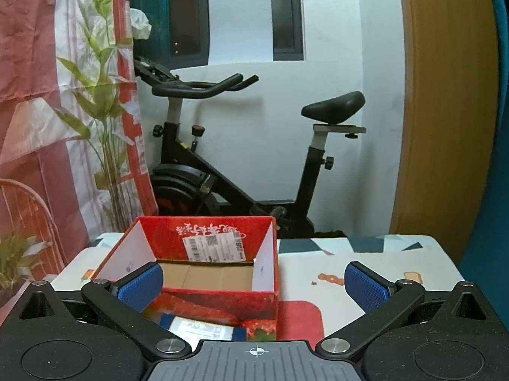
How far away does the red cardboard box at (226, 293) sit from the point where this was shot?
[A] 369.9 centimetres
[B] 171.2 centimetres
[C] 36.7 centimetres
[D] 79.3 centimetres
[C] 36.7 centimetres
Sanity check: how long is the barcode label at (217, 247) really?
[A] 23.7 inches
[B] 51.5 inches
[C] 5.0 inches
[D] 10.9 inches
[C] 5.0 inches
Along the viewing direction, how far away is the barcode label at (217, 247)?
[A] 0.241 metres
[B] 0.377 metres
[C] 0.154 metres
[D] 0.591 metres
[D] 0.591 metres
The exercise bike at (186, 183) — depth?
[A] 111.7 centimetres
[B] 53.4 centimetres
[A] 111.7 centimetres
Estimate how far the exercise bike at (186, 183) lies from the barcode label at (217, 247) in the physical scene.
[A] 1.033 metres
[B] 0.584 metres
[B] 0.584 metres
